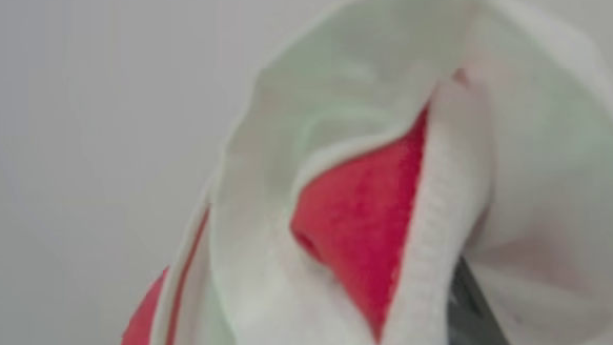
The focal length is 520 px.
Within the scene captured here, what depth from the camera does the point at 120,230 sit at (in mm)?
544

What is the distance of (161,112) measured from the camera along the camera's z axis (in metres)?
0.502

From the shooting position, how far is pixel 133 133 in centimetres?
52.0

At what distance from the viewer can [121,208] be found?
54.1cm

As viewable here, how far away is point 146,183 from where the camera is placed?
536 mm

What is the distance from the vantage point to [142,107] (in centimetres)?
50.4
